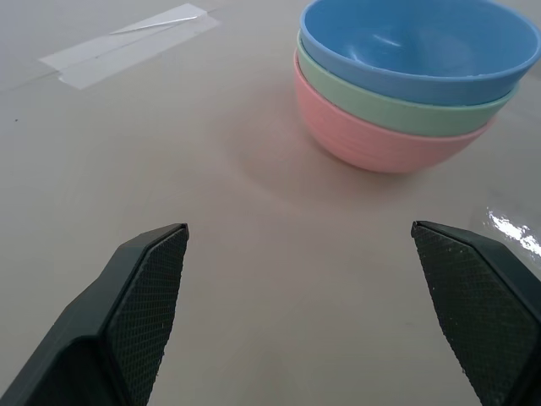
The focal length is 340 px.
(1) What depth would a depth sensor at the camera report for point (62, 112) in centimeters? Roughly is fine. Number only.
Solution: 25
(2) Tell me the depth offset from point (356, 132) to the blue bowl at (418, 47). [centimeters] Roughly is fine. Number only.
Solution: 6
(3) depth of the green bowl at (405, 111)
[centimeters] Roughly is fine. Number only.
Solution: 16
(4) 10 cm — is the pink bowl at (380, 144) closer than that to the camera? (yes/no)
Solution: no
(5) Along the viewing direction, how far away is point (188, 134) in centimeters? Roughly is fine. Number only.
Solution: 24
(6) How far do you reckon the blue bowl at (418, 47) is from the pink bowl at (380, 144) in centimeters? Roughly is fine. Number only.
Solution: 12
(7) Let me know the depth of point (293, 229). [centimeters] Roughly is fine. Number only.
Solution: 20
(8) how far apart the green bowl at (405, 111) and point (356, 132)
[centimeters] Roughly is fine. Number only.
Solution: 3
